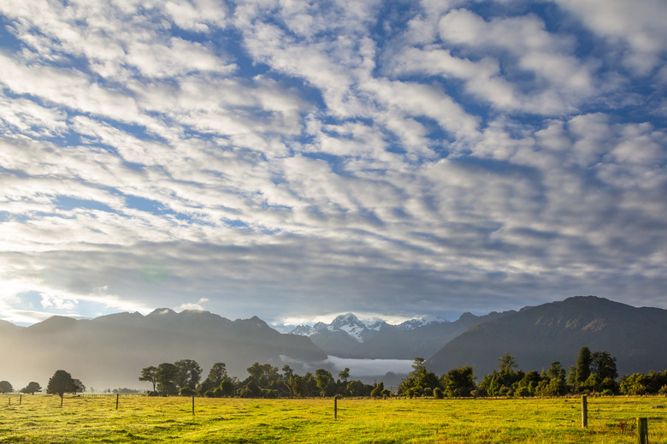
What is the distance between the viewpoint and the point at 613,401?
64.1 m

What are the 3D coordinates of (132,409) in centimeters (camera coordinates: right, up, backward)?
(-3563, -3314, -7338)

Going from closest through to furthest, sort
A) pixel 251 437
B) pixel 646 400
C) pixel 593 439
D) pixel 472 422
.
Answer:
pixel 593 439
pixel 251 437
pixel 472 422
pixel 646 400

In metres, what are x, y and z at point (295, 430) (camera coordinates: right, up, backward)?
(-3.92, -21.51, -42.75)

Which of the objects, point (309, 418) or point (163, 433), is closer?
point (163, 433)

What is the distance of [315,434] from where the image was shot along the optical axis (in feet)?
129

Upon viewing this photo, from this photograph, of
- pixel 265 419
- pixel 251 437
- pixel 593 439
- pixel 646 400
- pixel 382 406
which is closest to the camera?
pixel 593 439

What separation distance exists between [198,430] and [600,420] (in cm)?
3976

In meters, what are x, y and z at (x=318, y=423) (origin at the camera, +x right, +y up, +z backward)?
(-1.77, -23.82, -49.16)

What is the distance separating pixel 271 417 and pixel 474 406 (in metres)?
37.8

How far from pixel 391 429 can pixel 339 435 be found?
5.94 meters

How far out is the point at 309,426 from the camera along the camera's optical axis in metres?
46.1

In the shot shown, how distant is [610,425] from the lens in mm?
35125

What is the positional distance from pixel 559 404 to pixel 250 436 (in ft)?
175

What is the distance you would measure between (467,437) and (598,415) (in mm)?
17650

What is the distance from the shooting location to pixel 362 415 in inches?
2292

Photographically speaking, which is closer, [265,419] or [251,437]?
[251,437]

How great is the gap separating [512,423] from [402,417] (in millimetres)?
16261

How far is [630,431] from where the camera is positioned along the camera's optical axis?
3166cm

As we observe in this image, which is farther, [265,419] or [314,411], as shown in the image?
[314,411]

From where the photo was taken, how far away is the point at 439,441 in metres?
31.2

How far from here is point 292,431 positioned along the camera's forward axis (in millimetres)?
42031

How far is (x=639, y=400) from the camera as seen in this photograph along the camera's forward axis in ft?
210
